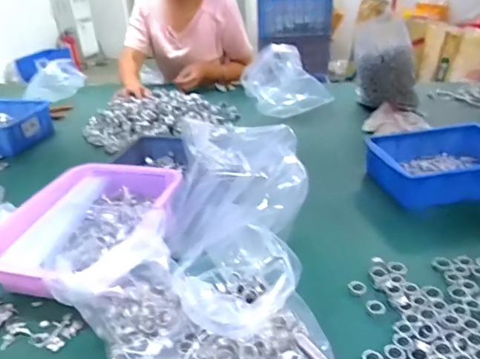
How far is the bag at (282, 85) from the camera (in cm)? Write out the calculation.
Edges: (266, 46), (313, 109)
Actual size ≈ 21.3 cm
Size in pixels = √((313 − 266)² + (109 − 46)²) = 79 px
Focal length ≈ 420 px
Distance = focal length × actual size ÷ size in pixels = 420 × 21.3 ÷ 79 = 113.2 cm
